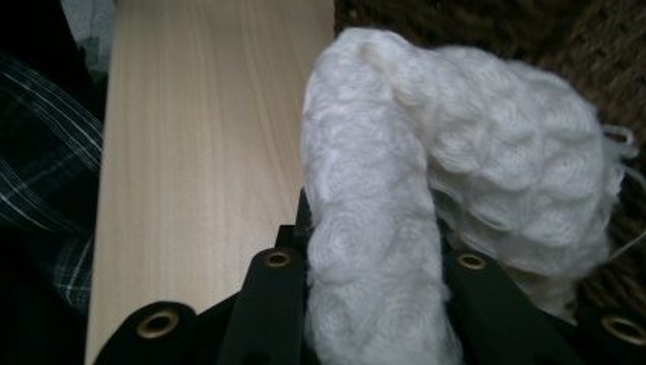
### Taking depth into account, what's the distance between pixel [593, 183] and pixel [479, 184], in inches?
~1.1 inches

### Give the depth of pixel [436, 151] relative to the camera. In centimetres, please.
8.7 centimetres from the camera.

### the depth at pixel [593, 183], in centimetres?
Roughly 8.4 centimetres from the viewpoint.

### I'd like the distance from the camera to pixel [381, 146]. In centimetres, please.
It's roughly 7.6 centimetres from the lens.

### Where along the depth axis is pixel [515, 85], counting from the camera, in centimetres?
Close to 8.9 centimetres.

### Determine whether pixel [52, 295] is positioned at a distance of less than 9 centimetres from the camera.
No

